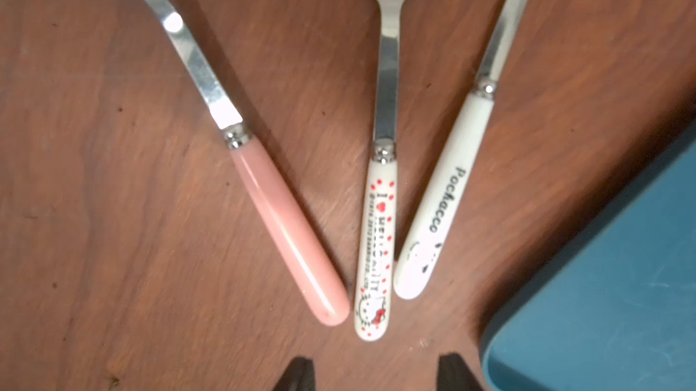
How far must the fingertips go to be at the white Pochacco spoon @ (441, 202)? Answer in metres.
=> 0.049 metres
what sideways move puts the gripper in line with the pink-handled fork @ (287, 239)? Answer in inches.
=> Left: 1.3 inches
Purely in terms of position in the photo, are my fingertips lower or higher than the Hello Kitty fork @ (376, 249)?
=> Lower
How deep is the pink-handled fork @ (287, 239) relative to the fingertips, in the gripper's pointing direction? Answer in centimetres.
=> 3.3 centimetres
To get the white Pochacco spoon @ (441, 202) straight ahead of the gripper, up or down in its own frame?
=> Up
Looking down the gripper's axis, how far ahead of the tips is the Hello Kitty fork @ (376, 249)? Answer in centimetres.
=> 3.6 centimetres
